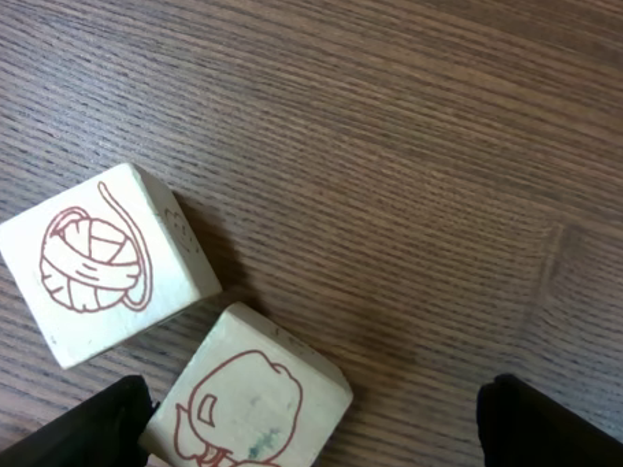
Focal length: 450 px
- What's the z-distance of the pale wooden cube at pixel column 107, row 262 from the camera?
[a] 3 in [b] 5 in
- [a]
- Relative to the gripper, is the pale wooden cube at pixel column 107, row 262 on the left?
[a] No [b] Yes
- [b]
